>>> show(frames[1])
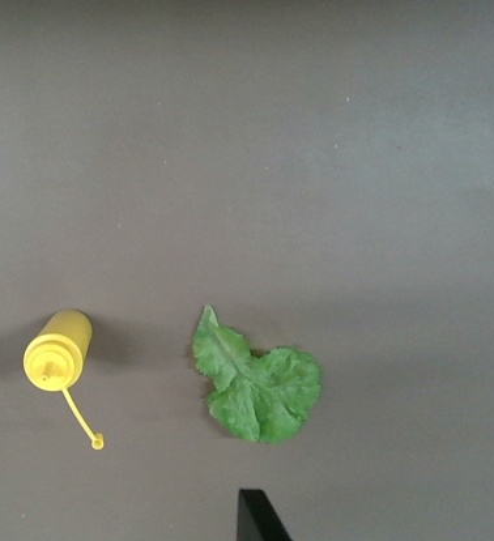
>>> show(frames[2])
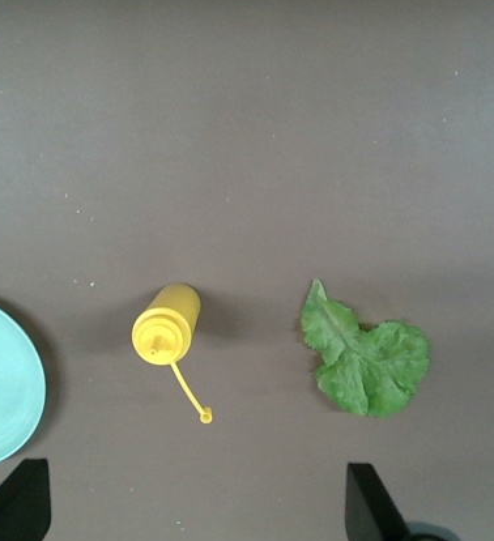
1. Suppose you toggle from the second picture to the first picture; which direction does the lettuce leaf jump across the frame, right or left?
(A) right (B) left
B
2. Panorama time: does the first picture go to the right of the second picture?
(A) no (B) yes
B
